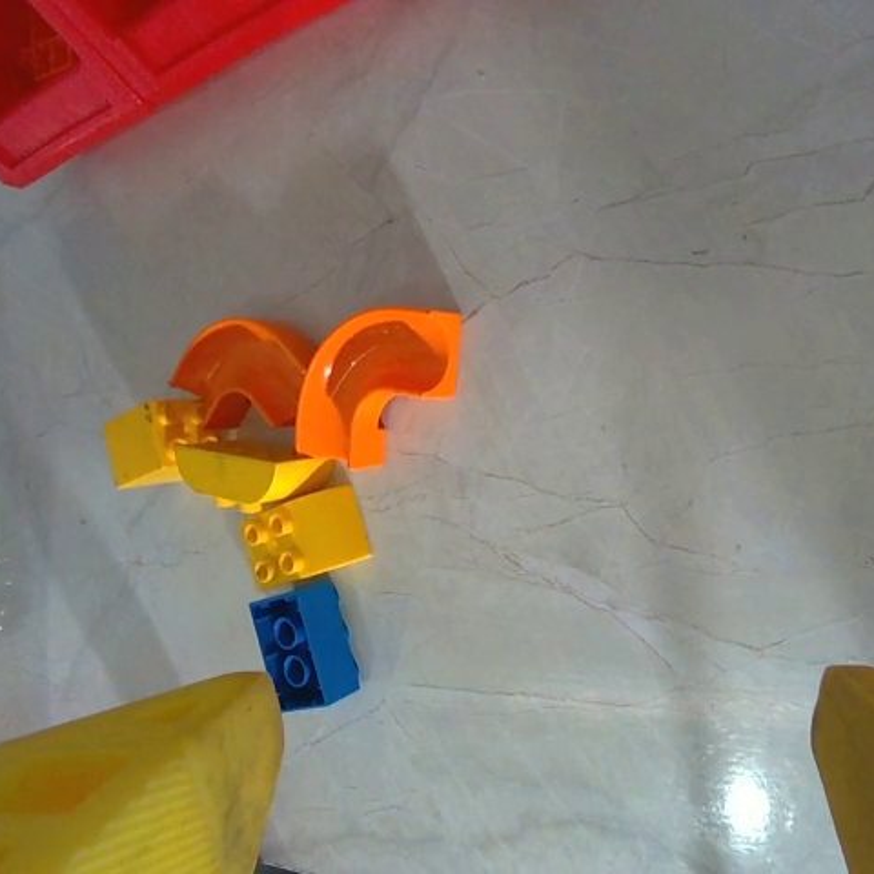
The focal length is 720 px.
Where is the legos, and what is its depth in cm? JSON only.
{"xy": [306, 528], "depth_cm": 28.9}
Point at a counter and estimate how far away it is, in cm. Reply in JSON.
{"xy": [780, 365], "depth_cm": 21.3}
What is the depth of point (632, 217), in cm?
23.2
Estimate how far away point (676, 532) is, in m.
0.232
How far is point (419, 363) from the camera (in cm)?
26.7
